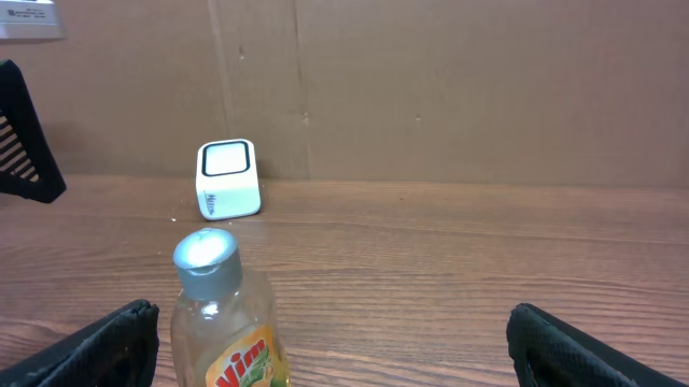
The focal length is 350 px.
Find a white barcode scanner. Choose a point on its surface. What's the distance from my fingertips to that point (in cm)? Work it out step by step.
Where the fingertips would meet: at (340, 320), depth ≈ 9.5 cm
White barcode scanner: at (228, 192), depth ≈ 51.0 cm
Ahead = object depth − fingertip depth = 51.0 − 9.5 = 41.5 cm
Right of the fingertips ≈ -16.4 cm
Down from the fingertips ≈ -3.4 cm
Straight-line distance = √(ahead² + right² + down²) = √(41.5² + (-16.4)² + (-3.4)²) = 44.8 cm
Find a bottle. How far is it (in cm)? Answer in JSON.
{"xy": [228, 354], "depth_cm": 17.9}
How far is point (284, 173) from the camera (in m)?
0.663
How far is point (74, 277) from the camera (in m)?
0.415
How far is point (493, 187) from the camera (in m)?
0.586
